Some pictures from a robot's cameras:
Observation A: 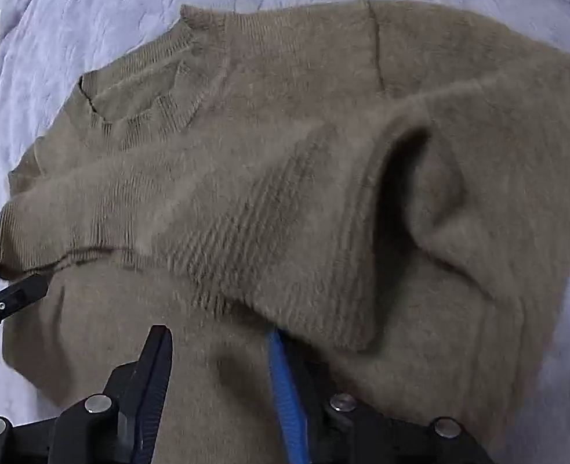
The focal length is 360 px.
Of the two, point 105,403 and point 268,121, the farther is point 268,121.
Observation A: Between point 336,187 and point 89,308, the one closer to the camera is point 336,187.
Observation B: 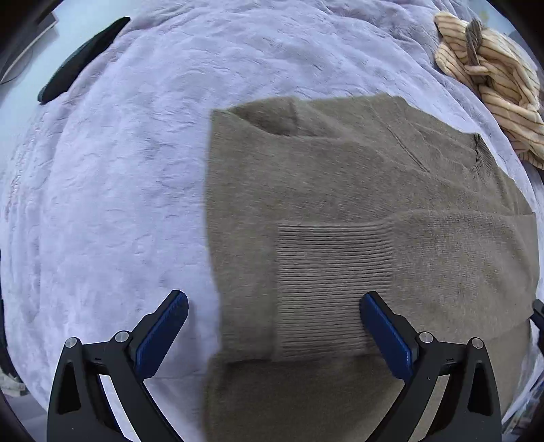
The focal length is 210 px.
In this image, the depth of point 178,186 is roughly 13 cm.
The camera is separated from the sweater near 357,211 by 12 cm.
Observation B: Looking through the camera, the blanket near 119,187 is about 13 cm away.
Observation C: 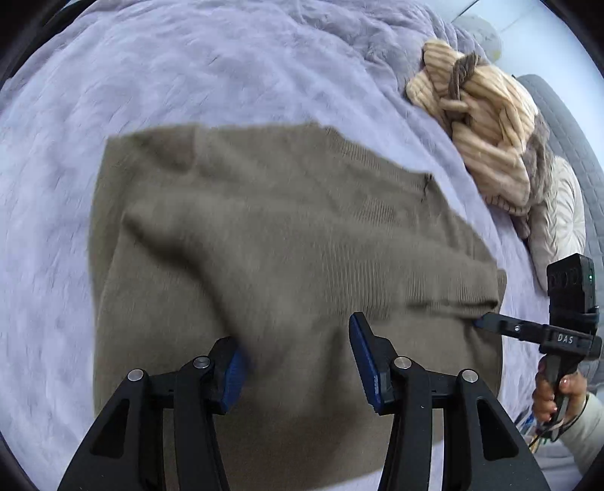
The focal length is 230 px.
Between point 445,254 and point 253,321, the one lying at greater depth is point 445,254.
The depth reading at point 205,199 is 11 cm.
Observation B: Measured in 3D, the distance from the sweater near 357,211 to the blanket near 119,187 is 18 cm.
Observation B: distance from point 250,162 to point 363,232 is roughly 8 cm
